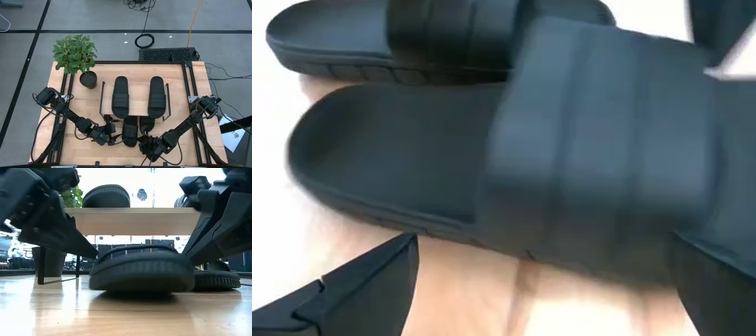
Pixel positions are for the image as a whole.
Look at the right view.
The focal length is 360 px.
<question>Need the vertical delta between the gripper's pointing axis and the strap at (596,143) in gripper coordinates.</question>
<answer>up: 2.5 cm</answer>
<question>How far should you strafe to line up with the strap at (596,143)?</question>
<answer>right: 2.0 cm</answer>
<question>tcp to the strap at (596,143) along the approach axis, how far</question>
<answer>2.4 cm</answer>
